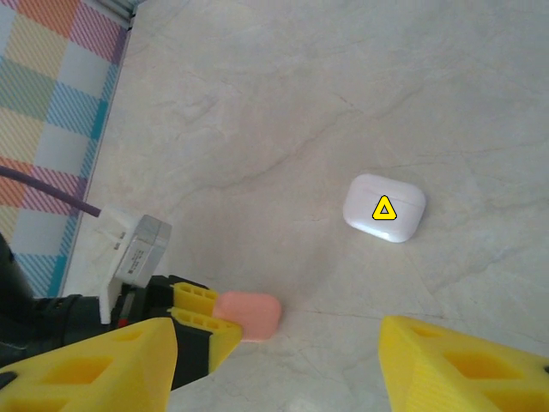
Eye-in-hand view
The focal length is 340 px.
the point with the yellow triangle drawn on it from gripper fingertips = 17.9 centimetres
